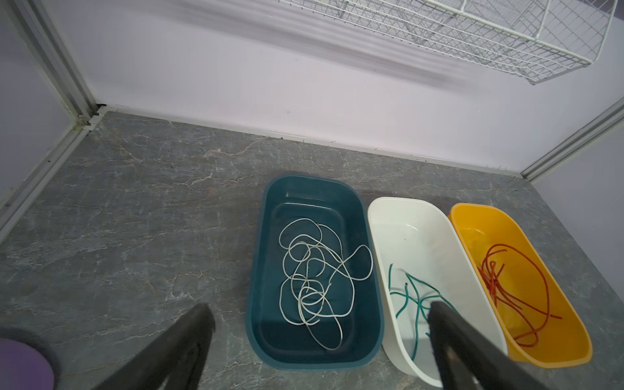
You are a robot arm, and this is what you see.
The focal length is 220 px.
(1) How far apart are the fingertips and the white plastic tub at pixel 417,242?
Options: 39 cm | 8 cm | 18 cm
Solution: 39 cm
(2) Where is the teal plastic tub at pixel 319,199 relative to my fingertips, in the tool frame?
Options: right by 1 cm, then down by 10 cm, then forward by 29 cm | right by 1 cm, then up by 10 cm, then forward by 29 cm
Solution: right by 1 cm, then down by 10 cm, then forward by 29 cm
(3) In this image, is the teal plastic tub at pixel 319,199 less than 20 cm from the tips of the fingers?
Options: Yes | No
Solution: No
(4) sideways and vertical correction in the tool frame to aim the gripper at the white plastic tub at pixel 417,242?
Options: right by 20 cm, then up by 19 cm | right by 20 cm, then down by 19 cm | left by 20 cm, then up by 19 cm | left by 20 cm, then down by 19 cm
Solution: right by 20 cm, then down by 19 cm
